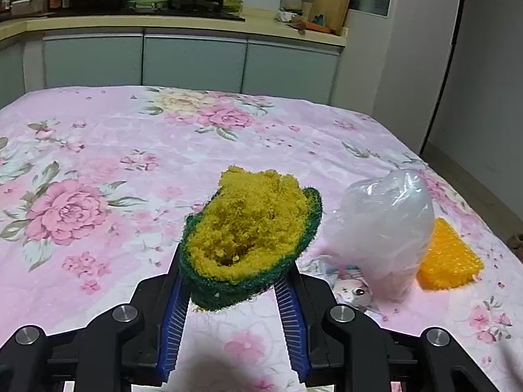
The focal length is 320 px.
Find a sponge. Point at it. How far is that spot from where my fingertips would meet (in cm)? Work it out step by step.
Where the fingertips would meet: pixel (228, 259), depth ≈ 13.1 cm
Sponge: pixel (250, 230), depth ≈ 8.6 cm
Ahead = object depth - fingertip depth = 8.6 - 13.1 = -4.5 cm
Right of the fingertips ≈ 0.6 cm
Down from the fingertips ≈ -2.0 cm
Straight-line distance = √(ahead² + right² + down²) = √((-4.5)² + 0.6² + (-2.0)²) = 5.0 cm
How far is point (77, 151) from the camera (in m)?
0.329
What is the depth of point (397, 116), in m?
1.030
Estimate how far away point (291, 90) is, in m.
1.200
